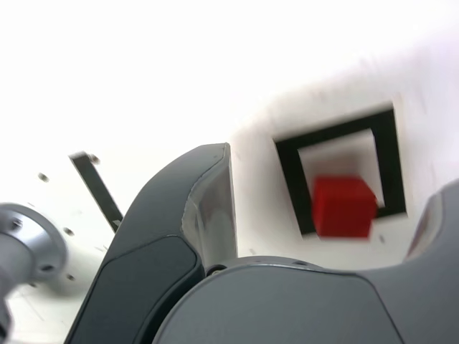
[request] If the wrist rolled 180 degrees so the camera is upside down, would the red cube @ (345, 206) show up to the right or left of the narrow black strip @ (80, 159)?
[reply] left
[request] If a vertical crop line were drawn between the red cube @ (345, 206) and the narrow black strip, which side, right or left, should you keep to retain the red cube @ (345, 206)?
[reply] right
